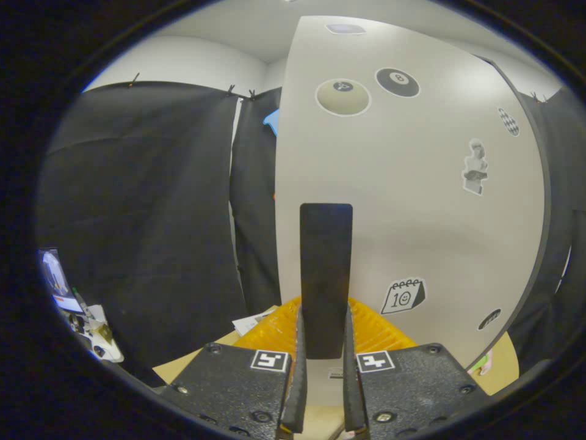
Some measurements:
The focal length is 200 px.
How far does the surface at column 246, row 146 lie from the point of view of this shot?
44.3 inches.

closest to cam between the surface at column 155, row 277 and the surface at column 320, row 280?
It looks like the surface at column 320, row 280 is nearer.

What distance separates the surface at column 271, row 93 from the camera?
It's roughly 40.4 inches from the lens.

Tell me how far into the scene the surface at column 273, row 263 sits, measured from the camera.
Roughly 43.1 inches.

distance from camera to the surface at column 328, row 291?
Around 4.8 inches.

